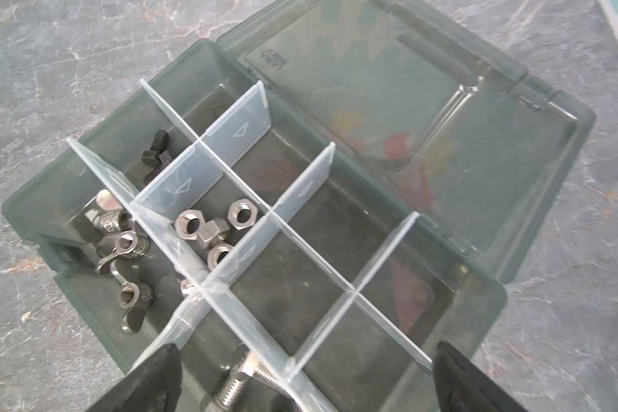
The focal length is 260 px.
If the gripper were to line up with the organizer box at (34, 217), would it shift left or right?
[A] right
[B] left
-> [B]
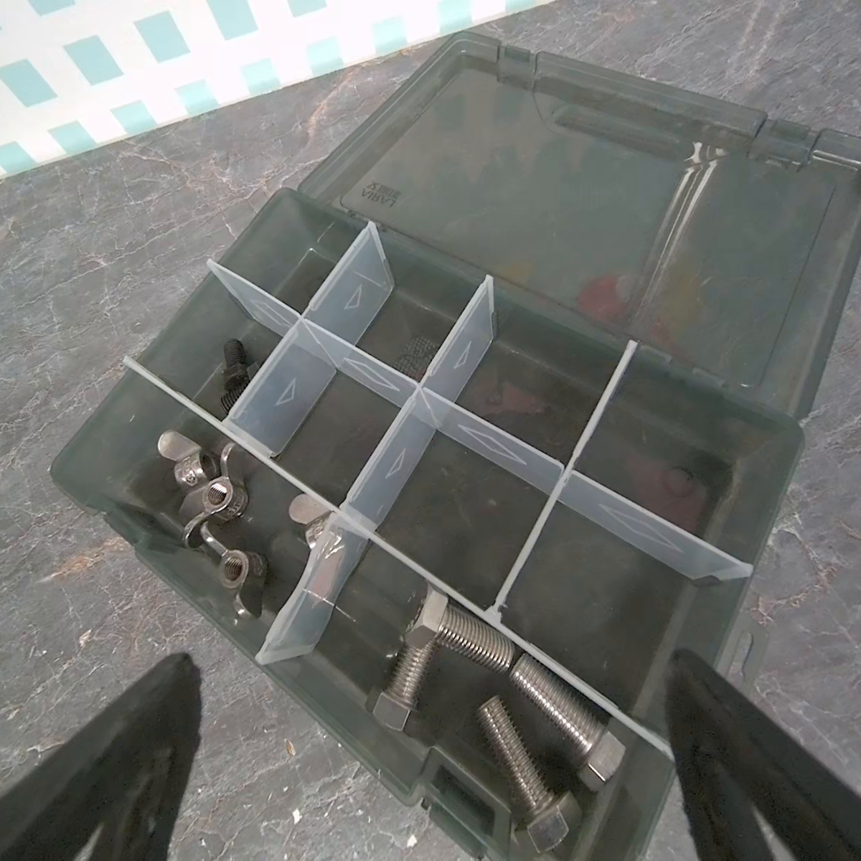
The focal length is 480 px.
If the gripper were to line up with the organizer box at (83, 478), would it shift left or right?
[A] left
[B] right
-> [A]
